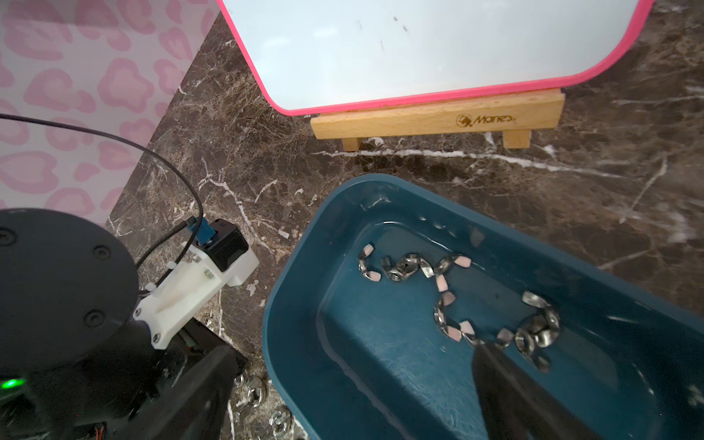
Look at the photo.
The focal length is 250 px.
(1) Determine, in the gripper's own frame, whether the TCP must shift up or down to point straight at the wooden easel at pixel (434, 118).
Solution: up
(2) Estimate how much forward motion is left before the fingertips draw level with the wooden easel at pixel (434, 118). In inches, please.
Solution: 5.4 inches
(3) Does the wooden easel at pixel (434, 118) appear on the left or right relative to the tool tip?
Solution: right
